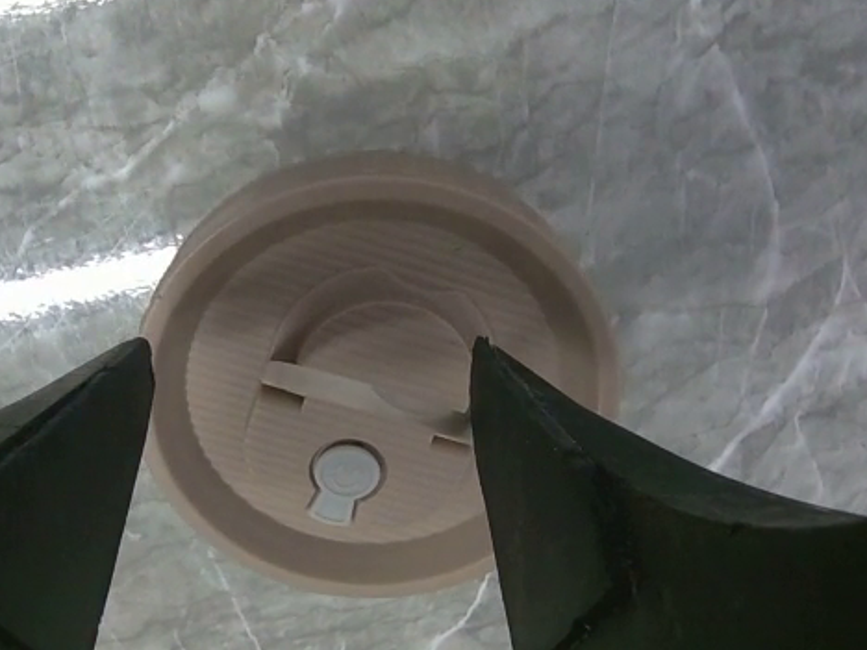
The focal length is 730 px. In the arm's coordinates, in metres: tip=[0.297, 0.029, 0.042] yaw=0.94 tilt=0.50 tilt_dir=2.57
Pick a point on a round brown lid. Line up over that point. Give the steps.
Round brown lid: at (321, 310)
Going straight down, the gripper lands at: (311, 327)
Error right in the picture ≈ 0.002 m
Error up in the picture ≈ 0.004 m
Picture right, in the arm's axes = (cos(yaw), sin(yaw)) = (cos(0.94), sin(0.94)) = (0.590, 0.808)
Picture up, in the arm's axes = (-sin(yaw), cos(yaw)) = (-0.808, 0.590)
Move = error right × picture right + error up × picture up = 0.002 × (0.590, 0.808) + 0.004 × (-0.808, 0.590) = (-0.002, 0.004) m
Target = tip + move = (0.297, 0.029) + (-0.002, 0.004) = (0.295, 0.033) m
Distance to move = √((-0.002)² + 0.004²) = 0.004 m
Lined up before moving (within 0.02 m)? 0.004 < 0.02, so yes
